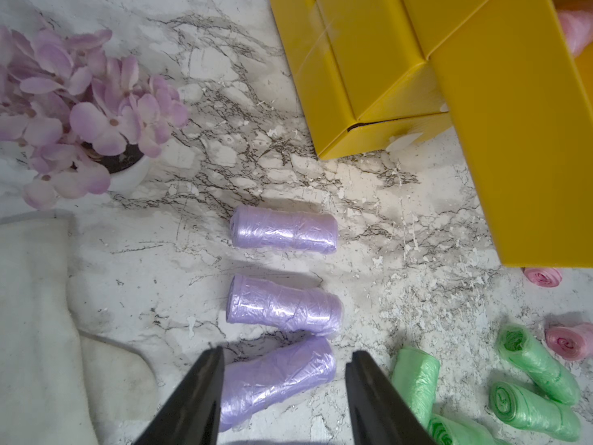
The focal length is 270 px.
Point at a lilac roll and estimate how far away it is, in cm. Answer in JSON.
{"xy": [261, 301], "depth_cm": 22.3}
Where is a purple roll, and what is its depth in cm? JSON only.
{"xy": [261, 381], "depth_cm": 21.0}
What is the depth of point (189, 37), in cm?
29.1
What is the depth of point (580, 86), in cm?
11.9
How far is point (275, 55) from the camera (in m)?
0.325
